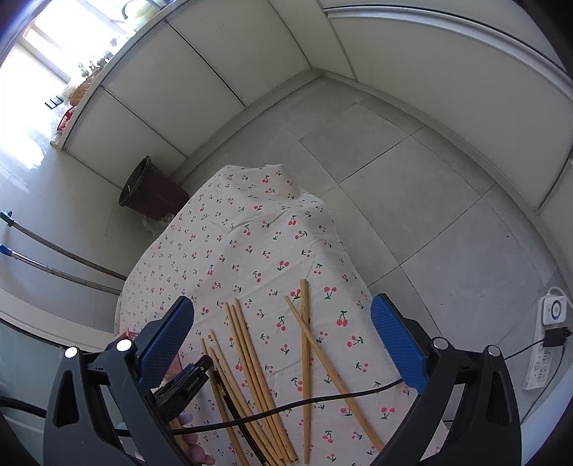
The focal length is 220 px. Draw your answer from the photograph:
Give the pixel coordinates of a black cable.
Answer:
[323, 398]

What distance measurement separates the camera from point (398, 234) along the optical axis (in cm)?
47.9

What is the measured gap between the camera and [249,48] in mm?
723

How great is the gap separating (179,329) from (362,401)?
7.80 inches

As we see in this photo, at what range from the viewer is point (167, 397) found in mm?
155

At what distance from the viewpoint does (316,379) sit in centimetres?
20.6

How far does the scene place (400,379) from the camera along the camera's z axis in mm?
164

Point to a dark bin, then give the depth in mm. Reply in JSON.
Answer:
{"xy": [154, 194], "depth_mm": 851}

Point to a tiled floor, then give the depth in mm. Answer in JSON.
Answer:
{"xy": [412, 201], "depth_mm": 490}

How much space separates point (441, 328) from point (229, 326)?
418 millimetres

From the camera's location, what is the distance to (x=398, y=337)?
0.077 m

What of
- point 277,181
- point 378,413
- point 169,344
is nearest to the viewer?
point 169,344

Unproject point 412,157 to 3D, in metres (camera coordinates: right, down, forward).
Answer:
(0.378, -0.230, 0.532)

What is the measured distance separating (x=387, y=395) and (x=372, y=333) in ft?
0.241

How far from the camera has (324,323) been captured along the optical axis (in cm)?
23.1

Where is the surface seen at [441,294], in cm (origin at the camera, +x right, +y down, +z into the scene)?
(34.2, 12.4, 37.4)

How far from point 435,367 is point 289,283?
0.747 ft

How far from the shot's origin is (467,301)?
33.4cm

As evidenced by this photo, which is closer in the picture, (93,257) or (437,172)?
(437,172)

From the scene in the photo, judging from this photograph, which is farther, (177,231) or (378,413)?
(177,231)

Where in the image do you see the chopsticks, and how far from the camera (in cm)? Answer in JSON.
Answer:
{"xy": [251, 358], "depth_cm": 25.0}

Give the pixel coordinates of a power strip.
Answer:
[544,344]
